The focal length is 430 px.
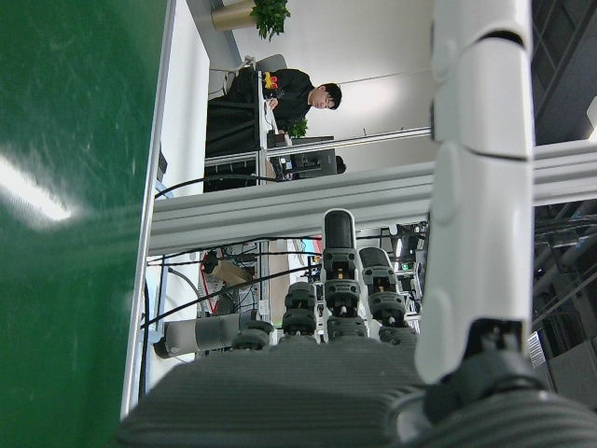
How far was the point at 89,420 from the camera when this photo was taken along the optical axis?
9.55 inches

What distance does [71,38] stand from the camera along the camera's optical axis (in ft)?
0.883

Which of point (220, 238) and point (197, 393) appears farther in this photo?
point (220, 238)

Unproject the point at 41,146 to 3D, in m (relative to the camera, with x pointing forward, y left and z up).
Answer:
(0.228, 0.136, 0.043)

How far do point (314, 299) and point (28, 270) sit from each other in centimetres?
14.1

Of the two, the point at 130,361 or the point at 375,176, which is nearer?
the point at 130,361

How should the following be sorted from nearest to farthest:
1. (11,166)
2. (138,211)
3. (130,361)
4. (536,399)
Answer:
(536,399)
(11,166)
(130,361)
(138,211)

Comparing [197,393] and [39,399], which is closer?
[197,393]

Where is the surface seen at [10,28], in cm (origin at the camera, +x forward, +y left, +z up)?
(21.3, 14.4, 9.9)

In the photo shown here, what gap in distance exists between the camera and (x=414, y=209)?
1.567 ft

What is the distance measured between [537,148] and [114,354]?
468 mm

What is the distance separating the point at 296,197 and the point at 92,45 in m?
0.259

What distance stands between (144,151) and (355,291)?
24.3cm

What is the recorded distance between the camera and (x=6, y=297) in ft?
0.631

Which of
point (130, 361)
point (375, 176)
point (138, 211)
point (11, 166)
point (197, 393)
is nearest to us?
point (197, 393)

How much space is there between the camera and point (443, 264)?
71 millimetres

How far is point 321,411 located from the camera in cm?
7.5

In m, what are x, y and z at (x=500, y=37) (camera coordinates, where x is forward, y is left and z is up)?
(0.072, -0.033, 0.032)

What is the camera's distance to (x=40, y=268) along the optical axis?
0.712ft

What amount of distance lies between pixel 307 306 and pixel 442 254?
0.144m

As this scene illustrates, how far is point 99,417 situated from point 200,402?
0.705ft

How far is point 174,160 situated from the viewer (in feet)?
3.792

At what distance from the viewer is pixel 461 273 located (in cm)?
6.7
